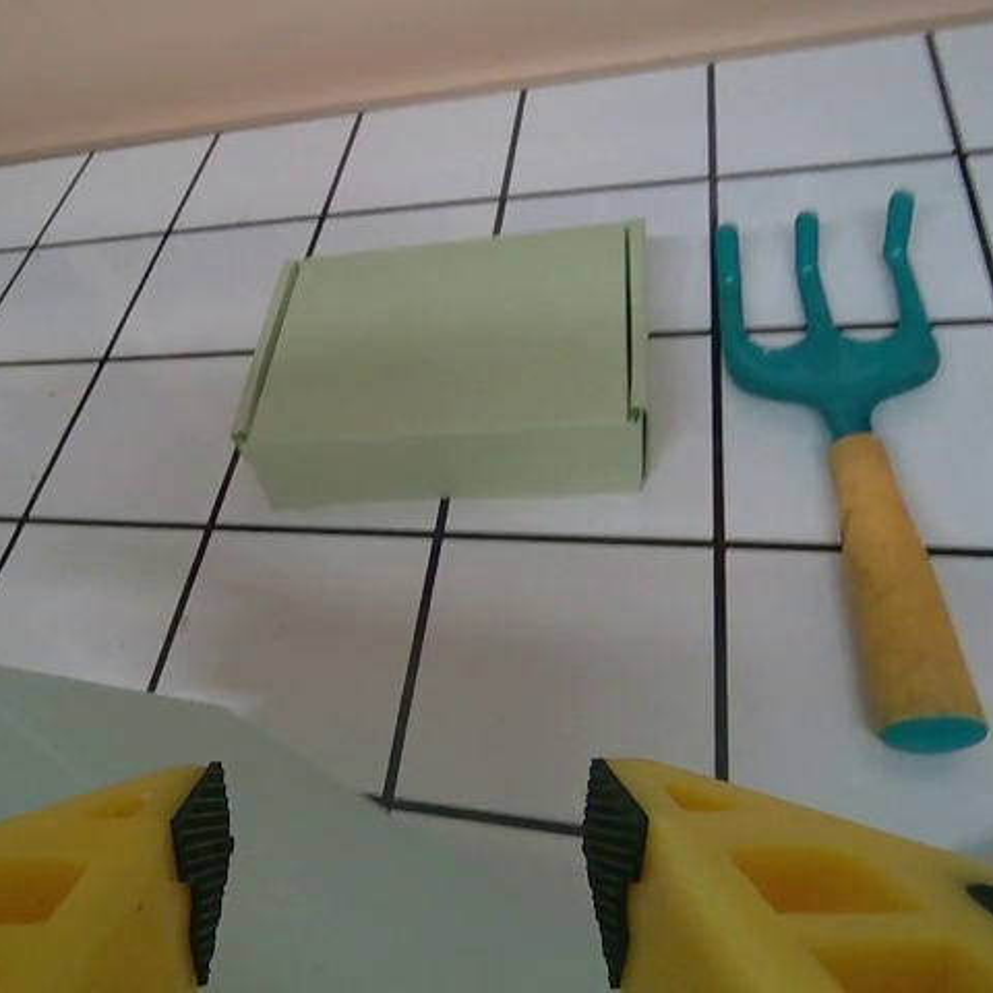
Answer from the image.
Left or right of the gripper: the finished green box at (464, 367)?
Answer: right
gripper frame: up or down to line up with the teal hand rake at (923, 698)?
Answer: down
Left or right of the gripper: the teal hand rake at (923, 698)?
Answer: right
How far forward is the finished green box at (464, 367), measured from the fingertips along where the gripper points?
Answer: approximately 8.8 inches
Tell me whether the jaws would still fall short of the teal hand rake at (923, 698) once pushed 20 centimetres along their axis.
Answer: no
